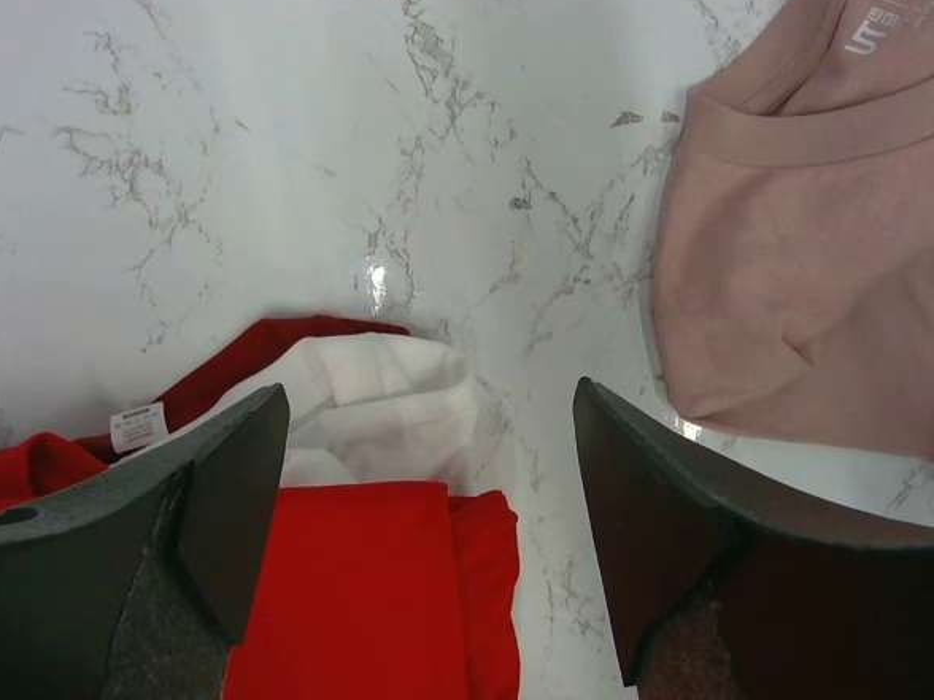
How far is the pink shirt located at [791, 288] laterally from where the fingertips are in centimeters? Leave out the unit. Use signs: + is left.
-16.6
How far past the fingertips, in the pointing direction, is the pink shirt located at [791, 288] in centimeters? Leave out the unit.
11.2
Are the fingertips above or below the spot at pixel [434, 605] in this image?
above
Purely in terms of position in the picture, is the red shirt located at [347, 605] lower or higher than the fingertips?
lower
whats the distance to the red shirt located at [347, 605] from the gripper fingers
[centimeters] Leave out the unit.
12.0
